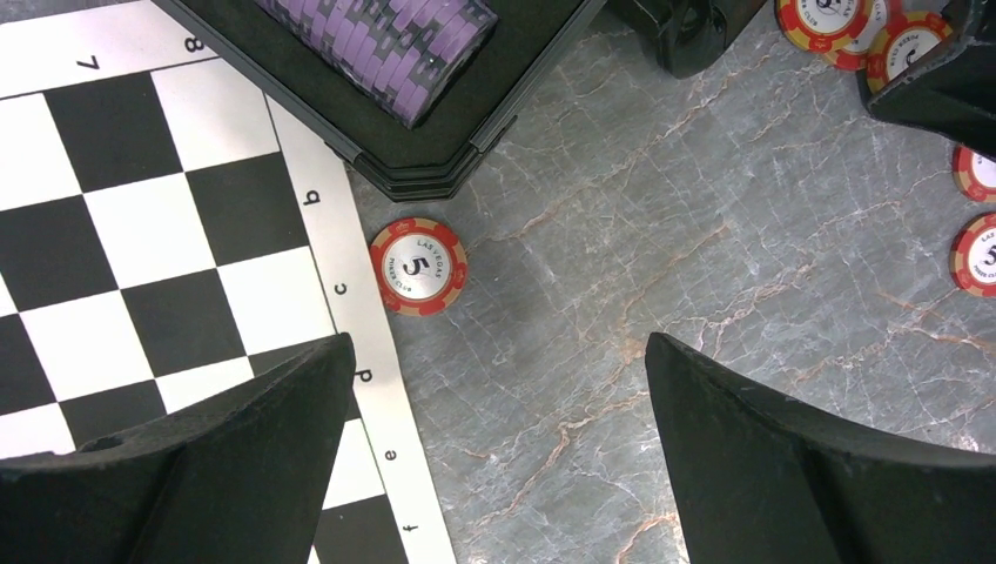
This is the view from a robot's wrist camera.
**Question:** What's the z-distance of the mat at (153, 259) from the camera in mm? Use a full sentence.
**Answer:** The depth at the mat is 193 millimeters.

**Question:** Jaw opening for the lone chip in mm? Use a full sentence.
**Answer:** Width-wise, the lone chip comes in at 37 millimeters.

